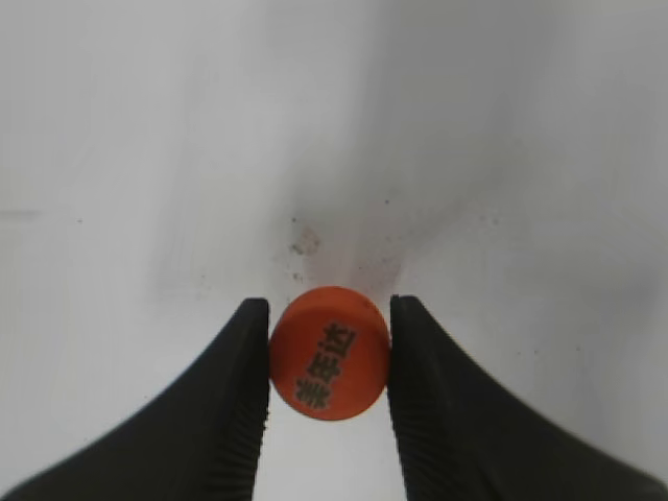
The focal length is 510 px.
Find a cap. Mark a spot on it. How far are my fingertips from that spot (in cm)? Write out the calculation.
Where the fingertips would meet: at (331, 338), depth ≈ 12.1 cm
Cap: at (331, 354), depth ≈ 11.1 cm
Forward = object depth - fingertip depth = 11.1 - 12.1 = -1.0 cm
Right of the fingertips ≈ 0.0 cm
Down from the fingertips ≈ 0.1 cm
Total distance = √(forward² + right² + down²) = √((-1.0)² + 0.0² + 0.1²) = 1.0 cm
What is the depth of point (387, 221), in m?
0.146
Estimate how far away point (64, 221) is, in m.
0.154
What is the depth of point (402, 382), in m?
0.102
